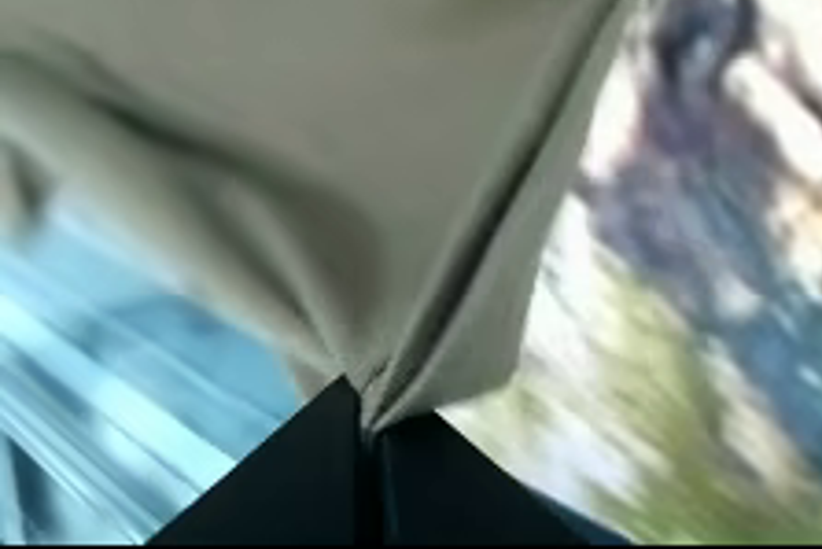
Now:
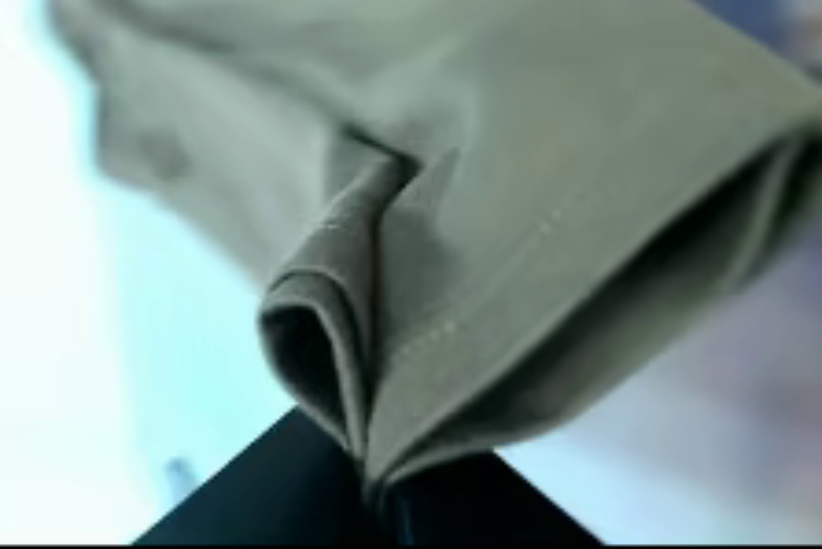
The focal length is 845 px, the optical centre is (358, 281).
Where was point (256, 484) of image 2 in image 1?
on the gripper
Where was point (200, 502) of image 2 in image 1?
on the gripper
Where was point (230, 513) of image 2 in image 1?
on the gripper
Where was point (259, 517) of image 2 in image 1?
on the gripper
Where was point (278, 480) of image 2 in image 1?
on the gripper
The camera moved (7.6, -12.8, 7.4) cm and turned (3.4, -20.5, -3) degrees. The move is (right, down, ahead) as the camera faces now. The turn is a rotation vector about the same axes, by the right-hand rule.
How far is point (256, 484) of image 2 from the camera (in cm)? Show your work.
Match in image 1: it moves with the camera, so can't triangulate
Estimated depth ≈ 13.8 cm
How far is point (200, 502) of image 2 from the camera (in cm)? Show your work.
Match in image 1: it moves with the camera, so can't triangulate
Estimated depth ≈ 13.2 cm
